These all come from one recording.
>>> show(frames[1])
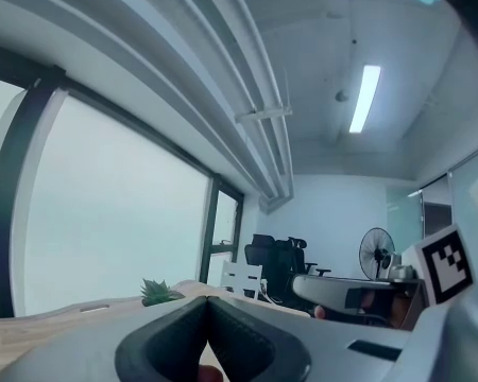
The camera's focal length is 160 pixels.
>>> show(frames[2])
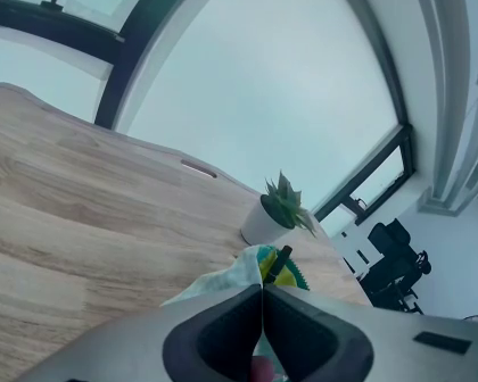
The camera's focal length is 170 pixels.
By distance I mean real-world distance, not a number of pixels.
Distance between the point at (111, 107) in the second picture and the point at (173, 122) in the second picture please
1 foot
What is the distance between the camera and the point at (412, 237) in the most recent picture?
6 feet
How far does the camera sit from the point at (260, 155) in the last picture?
3 feet
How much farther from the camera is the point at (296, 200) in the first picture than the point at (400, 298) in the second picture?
7 feet
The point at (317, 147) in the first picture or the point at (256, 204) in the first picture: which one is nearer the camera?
the point at (256, 204) in the first picture
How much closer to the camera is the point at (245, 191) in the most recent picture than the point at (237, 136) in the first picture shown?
3 feet
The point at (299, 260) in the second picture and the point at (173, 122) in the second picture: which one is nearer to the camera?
the point at (299, 260) in the second picture
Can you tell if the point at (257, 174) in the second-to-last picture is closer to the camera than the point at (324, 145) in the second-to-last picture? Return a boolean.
true
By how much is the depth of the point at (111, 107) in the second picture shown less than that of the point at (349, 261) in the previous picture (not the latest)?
7 feet
